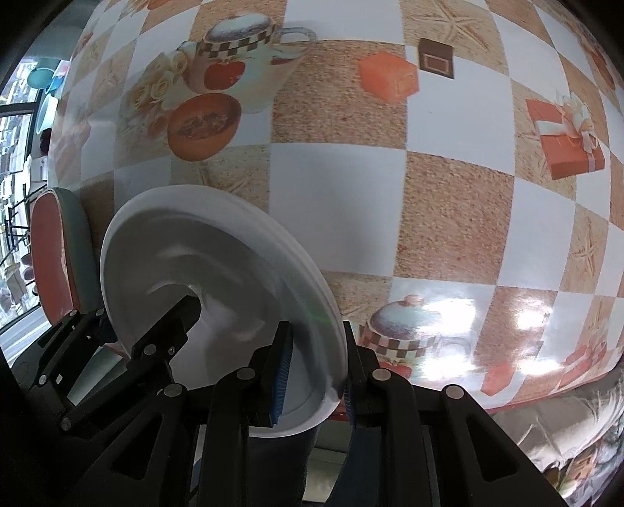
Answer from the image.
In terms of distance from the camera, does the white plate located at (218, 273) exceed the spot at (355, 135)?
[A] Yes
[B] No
A
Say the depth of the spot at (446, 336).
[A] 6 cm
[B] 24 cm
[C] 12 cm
C
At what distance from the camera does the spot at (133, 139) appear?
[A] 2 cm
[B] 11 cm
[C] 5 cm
B
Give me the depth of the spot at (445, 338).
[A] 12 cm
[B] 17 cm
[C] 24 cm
A
